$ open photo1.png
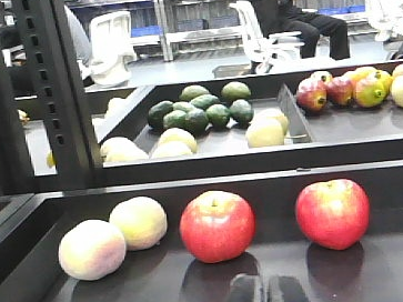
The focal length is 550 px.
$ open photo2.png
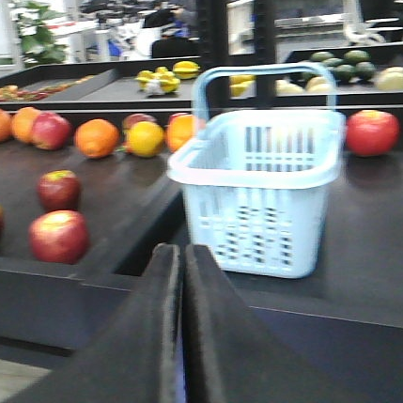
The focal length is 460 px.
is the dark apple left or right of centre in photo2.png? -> Left.
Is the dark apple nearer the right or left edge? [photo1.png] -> Right.
